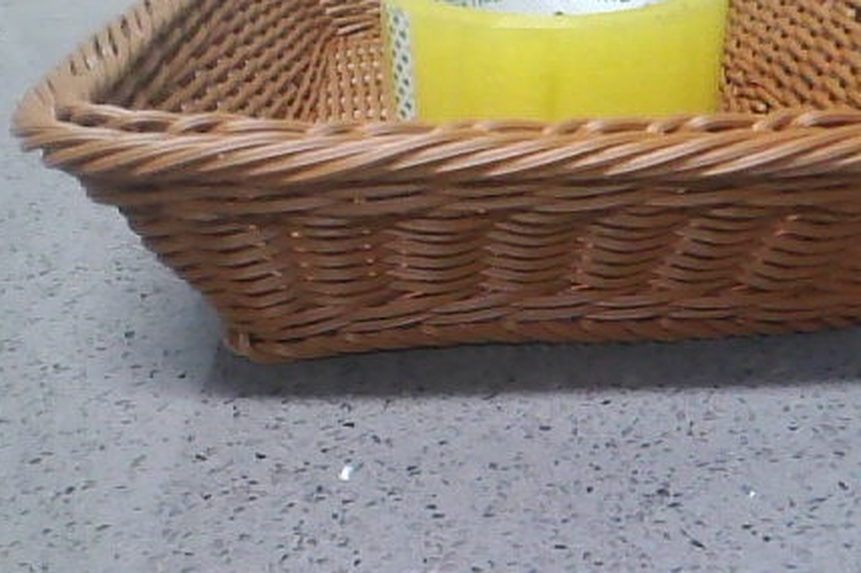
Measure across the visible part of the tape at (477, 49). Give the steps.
Real size ≈ 10.1 cm
Edge pixels: (387, 50), (721, 50)
Apparent size = 721 - 387 = 334 px
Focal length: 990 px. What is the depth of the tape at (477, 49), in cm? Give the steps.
Distance = focal length * real size / apparent size = 990 * 10.1 / 334 = 29.9 cm
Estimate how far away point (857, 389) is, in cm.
24.3
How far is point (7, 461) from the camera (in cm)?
22.3
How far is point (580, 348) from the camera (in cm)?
26.0
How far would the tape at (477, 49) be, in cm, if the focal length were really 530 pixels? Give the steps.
Distance = focal length * real size / apparent size = 530 * 10.1 / 334 = 16.0 cm
